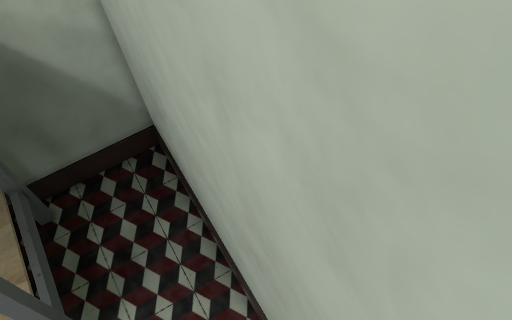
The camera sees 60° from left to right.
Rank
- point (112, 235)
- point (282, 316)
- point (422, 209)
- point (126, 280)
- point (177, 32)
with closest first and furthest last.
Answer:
point (422, 209)
point (177, 32)
point (282, 316)
point (126, 280)
point (112, 235)

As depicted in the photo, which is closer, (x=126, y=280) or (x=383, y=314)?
(x=383, y=314)

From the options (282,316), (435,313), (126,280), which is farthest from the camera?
(126,280)

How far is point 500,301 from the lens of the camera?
175mm

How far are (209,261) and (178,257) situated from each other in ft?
0.33

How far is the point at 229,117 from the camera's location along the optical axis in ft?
1.48

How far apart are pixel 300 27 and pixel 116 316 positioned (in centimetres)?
130.4

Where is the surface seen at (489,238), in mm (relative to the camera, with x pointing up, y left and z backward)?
(-29, -85, -162)

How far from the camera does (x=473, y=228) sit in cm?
16.8

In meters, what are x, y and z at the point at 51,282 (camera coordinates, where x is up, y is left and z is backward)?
(-0.331, 0.553, -1.203)

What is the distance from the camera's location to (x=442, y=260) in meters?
0.20

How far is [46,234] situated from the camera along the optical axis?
1493 mm

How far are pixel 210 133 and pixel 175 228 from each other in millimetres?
929

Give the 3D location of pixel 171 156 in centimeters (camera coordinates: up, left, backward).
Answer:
(1.2, 28.6, -150.7)

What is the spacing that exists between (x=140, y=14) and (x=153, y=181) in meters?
0.98

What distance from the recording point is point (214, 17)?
13.22 inches

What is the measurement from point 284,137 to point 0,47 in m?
1.06

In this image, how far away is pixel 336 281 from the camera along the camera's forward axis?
381 millimetres

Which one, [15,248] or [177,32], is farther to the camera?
[15,248]

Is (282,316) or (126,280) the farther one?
(126,280)

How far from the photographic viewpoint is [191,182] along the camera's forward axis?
1.31m

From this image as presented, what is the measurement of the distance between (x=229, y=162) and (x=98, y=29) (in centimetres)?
83.2

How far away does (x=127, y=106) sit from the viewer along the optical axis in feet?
4.81
